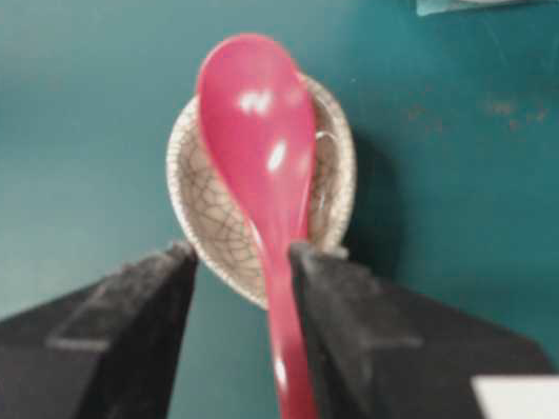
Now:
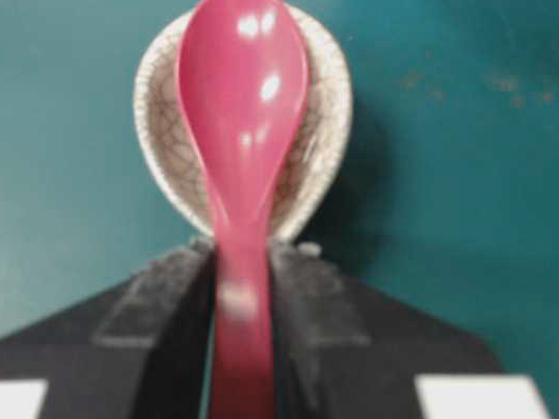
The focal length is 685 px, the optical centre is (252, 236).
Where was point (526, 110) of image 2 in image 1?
[522, 131]
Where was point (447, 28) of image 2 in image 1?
[444, 58]
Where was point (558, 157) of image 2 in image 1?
[554, 175]
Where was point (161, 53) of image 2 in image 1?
[185, 130]
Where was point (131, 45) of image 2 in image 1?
[158, 109]
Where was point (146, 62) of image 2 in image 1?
[173, 141]
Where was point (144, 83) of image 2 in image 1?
[174, 161]
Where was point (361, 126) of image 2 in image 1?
[371, 165]
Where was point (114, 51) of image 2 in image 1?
[143, 116]
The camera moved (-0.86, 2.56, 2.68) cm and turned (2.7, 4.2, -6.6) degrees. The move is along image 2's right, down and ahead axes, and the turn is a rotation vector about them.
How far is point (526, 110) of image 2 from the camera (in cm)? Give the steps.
Same point in image 1: (522, 131)
Lens distortion: small
Without the rotation = (522, 131) rotated by (-2.7, -4.2, 6.6) degrees = (472, 194)
Disparity in y = 194 - 110 = 84 px
Pixels from centre = 194 - 236 = -42 px
Depth = (focal length * move down - pixels from centre * move ahead) / disparity = (685 * 2.56 - (-42) * 2.68) / 84 = (1753.6 - (-112.56)) / 84 = 1866.16 / 84 = 22.2 cm
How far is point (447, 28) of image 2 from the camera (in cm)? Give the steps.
Same point in image 1: (444, 58)
Lens distortion: small
Without the rotation = (444, 58) rotated by (-2.7, -4.2, 6.6) degrees = (406, 115)
Disparity in y = 115 - 28 = 87 px
Pixels from centre = 115 - 236 = -121 px
Depth = (focal length * move down - pixels from centre * move ahead) / disparity = (685 * 2.56 - (-121) * 2.68) / 87 = (1753.6 - (-324.28)) / 87 = 2077.88 / 87 = 23.9 cm
